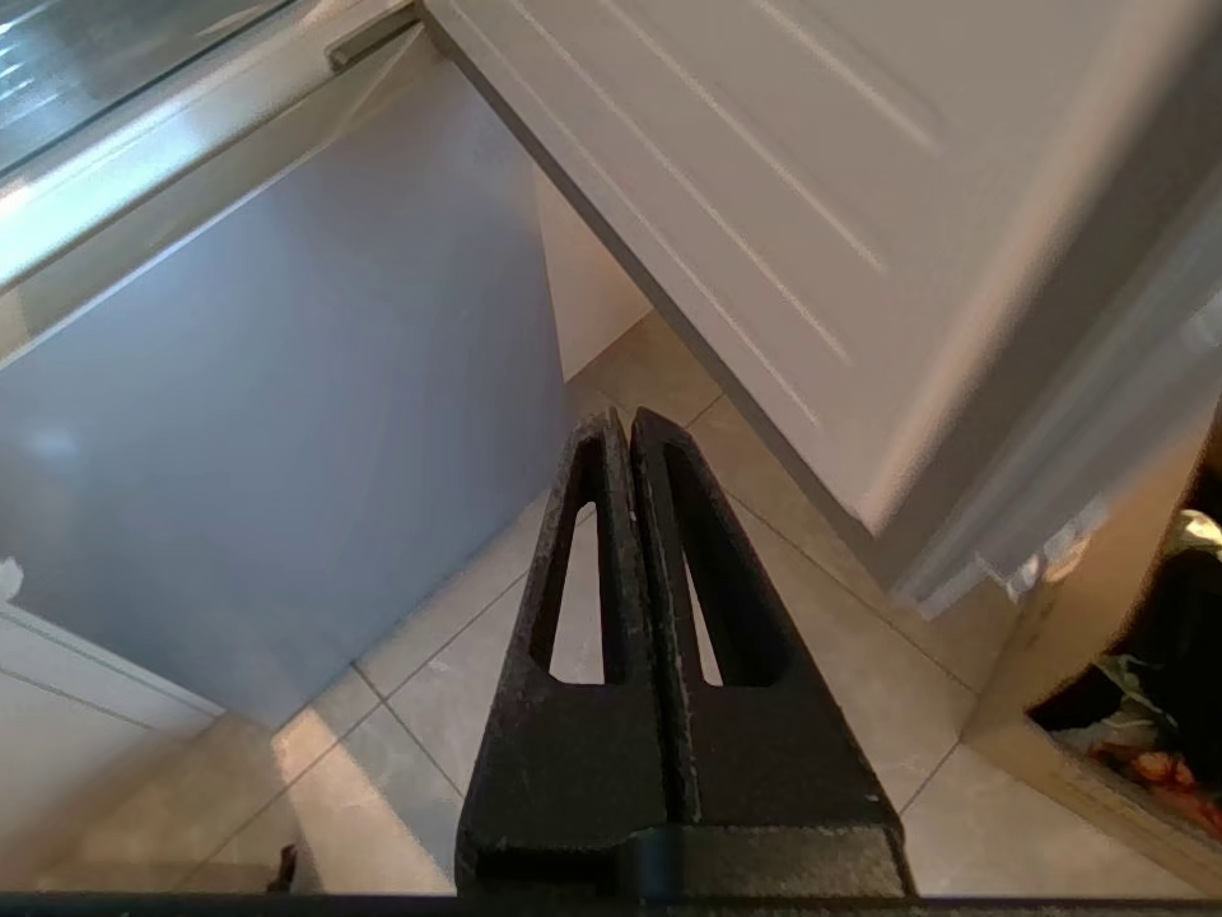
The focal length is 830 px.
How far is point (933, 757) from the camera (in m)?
1.13
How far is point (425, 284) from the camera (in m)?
0.83
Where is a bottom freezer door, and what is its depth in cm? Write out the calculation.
Pixel: (224, 419)
Endpoints: (39, 616), (537, 219)
Span in pixels = √((537 - 39)² + (616 - 219)²) = 637 px
True span ≈ 61.4 cm
Depth = focal length · true span / span in pixels = 830 · 61.4 / 637 = 80.0 cm
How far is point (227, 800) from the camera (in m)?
1.20
